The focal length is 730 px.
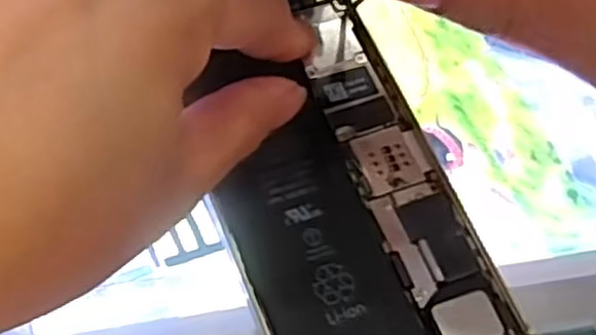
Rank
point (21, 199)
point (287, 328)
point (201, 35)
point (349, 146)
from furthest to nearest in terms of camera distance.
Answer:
point (349, 146), point (287, 328), point (201, 35), point (21, 199)

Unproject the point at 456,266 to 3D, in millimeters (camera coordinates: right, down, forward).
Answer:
(37, 24, 190)

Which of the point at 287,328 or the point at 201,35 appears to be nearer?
the point at 201,35

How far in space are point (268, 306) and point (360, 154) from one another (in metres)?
0.047

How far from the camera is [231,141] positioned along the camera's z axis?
162 mm

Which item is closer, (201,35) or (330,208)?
(201,35)

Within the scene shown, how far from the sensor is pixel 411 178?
0.196m

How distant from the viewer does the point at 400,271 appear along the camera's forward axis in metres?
0.186

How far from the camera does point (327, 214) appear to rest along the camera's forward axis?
187 millimetres

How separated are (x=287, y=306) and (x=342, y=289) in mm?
14

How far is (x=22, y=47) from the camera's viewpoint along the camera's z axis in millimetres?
116

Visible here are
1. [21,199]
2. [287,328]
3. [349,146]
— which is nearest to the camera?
[21,199]

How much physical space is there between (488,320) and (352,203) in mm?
41

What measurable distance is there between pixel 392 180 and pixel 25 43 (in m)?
0.107

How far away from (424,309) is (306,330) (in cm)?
2.9

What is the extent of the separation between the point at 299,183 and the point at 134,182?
6.6cm

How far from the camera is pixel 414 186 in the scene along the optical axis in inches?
7.69

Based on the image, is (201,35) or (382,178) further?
(382,178)

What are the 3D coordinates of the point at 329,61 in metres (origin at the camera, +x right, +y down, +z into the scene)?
(0.008, -0.029, 0.206)

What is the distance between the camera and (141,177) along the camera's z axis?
131mm

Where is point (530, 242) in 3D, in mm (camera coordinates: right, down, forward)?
(100, 33, 355)

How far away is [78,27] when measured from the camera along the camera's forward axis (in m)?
0.118

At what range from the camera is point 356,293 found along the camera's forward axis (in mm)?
181
